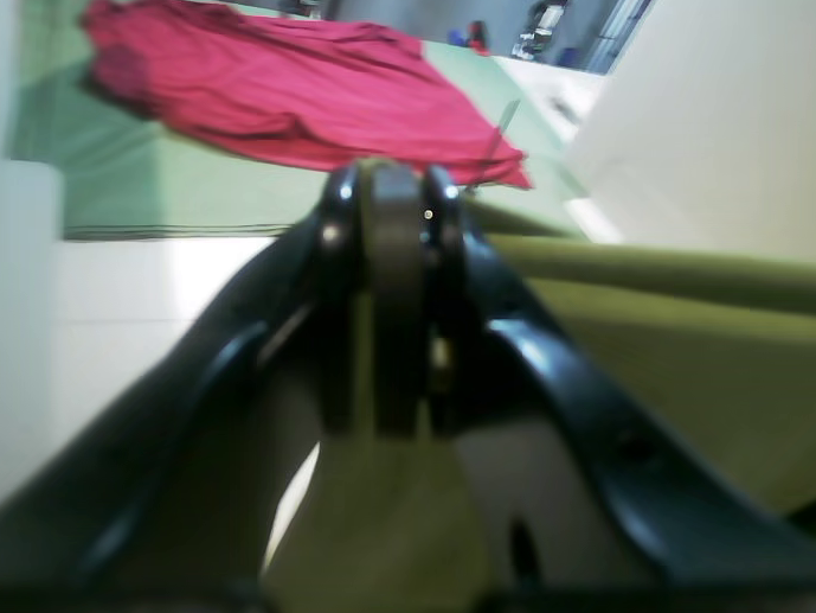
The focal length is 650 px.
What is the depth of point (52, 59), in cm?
91.6
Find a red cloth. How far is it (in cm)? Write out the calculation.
Pixel: (304, 93)
Endpoints: (95, 62), (481, 115)
Size in the image = √((481 − 95)² + (115 − 62)²) = 390 px
Physical size ≈ 66.4 cm
Depth = focal length × physical size ÷ size in the image = 650 × 66.4 ÷ 390 = 110.7 cm
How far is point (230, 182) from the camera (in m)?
0.84
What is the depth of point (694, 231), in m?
0.95
